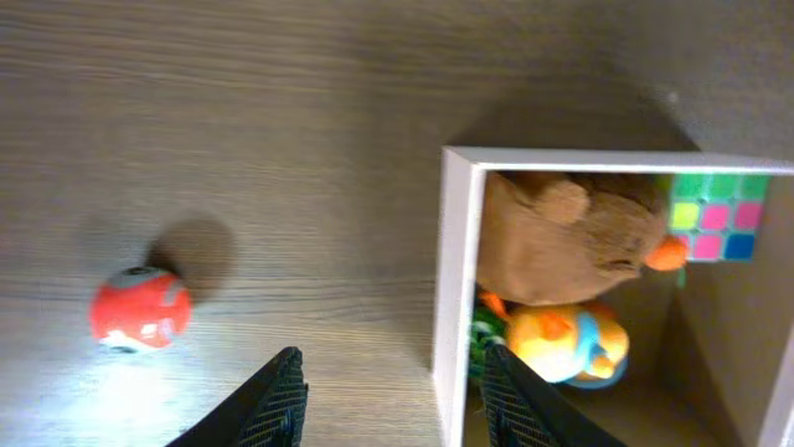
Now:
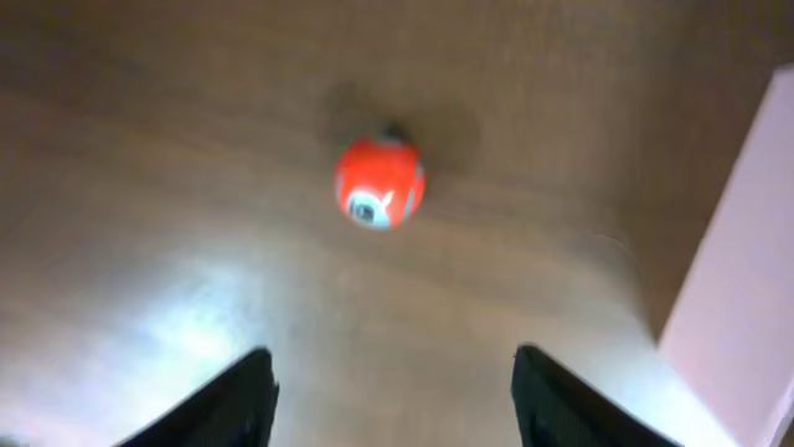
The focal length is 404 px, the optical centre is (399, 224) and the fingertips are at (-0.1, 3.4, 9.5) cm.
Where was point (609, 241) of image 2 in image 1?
[369, 304]
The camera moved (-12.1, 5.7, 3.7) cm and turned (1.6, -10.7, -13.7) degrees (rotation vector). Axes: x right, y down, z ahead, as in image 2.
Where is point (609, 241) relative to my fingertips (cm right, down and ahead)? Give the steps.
Same point in image 1: (369, 304)
Lens distortion: small
Without the rotation = (369, 304) rotated by (-1.6, 10.7, 13.7) degrees = (424, 315)
Shift in x = 424 - 609 = -185 px
Pixels from centre = 424 - 399 = 25 px
Depth = (focal length * move right - pixels from centre * move ahead) / shift = (404 * (-12.1) - 25 * 3.7) / (-185) = (-4888.4 - 92.5) / (-185) = -4980.9 / (-185) = 26.9 cm
Right of the camera = (x - centre x) * depth / focal length = (609 - 399) * 26.9 / 404 = 14.0 cm
Down from the camera = (y - centre y) * depth / focal length = (241 - 224) * 26.9 / 404 = 1.1 cm
Offset = (right, down, depth) - fingertips = (14.0, 1.1, 26.9) - (-0.1, 3.4, 9.5) = (14.1, -2.3, 17.4) cm
Between the fingers? no
